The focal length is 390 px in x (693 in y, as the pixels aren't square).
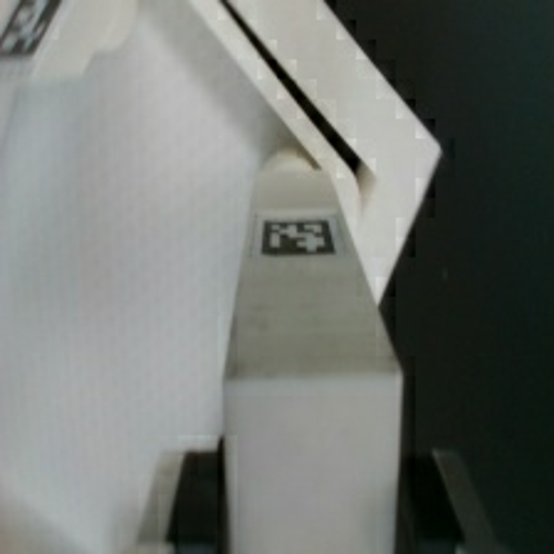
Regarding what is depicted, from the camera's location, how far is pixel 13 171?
188 mm

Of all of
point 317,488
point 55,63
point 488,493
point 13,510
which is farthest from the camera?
point 488,493

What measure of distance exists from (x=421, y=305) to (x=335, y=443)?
15.9 cm

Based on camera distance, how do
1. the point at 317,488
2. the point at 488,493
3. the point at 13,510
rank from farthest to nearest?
the point at 488,493, the point at 13,510, the point at 317,488

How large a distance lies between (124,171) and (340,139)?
10.6 cm

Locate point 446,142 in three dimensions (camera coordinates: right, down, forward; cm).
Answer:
(8.5, -3.8, 20.1)

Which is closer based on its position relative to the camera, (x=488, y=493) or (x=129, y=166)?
(x=129, y=166)

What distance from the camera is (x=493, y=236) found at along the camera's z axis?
0.21 m

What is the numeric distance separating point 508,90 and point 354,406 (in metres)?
0.18

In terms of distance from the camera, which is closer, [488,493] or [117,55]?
[117,55]

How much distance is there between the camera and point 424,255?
210 millimetres

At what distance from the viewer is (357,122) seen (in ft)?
0.55

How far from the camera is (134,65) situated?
184mm

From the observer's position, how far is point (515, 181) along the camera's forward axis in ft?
0.68

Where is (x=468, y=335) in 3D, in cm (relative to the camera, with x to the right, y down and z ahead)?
(10.5, 2.0, 22.0)

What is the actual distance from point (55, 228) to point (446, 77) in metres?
0.20

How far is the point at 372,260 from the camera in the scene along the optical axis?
0.590 ft

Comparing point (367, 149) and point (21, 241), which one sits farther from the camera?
point (21, 241)

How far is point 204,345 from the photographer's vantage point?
0.21m

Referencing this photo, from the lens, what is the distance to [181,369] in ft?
0.69

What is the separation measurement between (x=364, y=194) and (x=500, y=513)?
0.15 m

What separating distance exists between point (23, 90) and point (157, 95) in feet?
0.20

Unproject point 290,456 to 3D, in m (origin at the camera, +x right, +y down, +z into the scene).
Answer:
(0.002, 0.019, 0.071)
